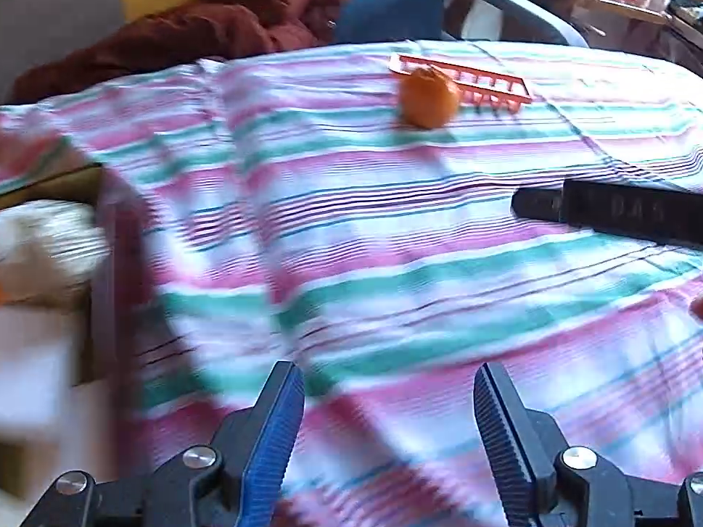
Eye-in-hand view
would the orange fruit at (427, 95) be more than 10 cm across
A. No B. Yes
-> A.
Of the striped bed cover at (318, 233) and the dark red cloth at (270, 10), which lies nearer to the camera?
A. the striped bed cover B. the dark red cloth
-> A.
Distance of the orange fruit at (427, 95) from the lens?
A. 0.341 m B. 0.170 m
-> A.
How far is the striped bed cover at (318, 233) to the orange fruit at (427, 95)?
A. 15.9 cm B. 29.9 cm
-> A.
